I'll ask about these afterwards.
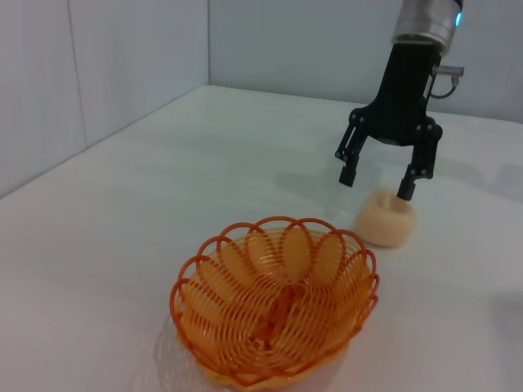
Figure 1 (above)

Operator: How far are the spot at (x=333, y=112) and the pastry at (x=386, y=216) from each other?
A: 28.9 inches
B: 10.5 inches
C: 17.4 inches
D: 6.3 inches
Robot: C
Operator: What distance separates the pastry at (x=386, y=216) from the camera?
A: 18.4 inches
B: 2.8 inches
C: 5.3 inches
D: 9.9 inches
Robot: A
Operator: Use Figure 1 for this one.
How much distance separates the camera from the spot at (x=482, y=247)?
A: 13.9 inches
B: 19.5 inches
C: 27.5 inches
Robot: B
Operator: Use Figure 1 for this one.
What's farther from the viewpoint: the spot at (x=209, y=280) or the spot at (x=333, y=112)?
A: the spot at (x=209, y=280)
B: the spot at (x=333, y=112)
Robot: B
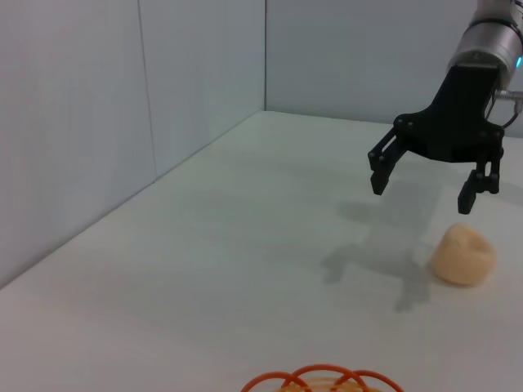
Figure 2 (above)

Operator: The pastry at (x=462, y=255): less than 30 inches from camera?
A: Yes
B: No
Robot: A
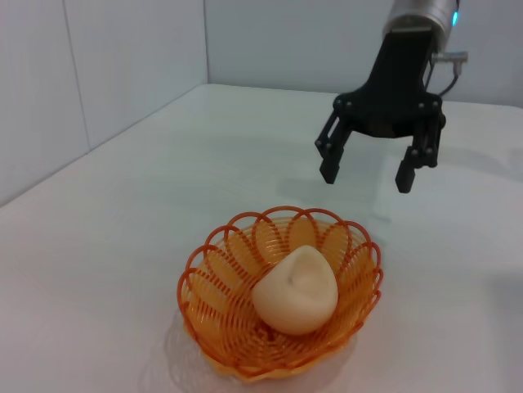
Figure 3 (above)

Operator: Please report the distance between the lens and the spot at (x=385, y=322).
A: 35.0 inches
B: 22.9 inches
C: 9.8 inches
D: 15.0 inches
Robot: D
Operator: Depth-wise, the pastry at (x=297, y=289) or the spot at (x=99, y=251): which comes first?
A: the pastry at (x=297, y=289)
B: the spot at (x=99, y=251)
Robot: A
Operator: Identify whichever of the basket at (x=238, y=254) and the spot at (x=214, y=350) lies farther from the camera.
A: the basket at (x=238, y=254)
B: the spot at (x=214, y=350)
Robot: A
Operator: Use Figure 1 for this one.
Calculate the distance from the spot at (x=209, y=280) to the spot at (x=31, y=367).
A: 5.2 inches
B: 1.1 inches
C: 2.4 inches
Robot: A
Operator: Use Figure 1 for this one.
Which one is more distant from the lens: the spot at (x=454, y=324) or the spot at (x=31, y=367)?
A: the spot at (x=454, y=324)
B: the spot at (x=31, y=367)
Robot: A
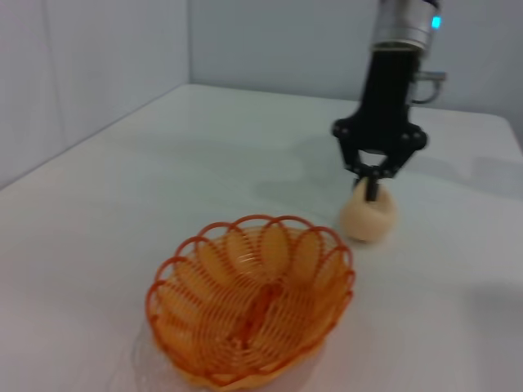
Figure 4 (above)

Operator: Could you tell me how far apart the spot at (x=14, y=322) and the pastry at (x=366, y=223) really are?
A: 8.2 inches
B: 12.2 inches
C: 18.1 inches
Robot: B
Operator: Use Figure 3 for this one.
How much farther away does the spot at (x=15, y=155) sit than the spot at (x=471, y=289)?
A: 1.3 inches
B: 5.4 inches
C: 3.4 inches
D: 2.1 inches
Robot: B
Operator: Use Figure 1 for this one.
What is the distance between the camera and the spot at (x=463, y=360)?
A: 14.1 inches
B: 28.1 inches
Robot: A
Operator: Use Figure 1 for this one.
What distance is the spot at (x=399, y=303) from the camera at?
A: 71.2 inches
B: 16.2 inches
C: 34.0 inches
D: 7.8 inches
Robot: B
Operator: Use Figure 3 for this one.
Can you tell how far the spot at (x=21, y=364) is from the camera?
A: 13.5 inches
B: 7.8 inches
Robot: A
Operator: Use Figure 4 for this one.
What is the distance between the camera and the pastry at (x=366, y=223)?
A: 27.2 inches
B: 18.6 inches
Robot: B
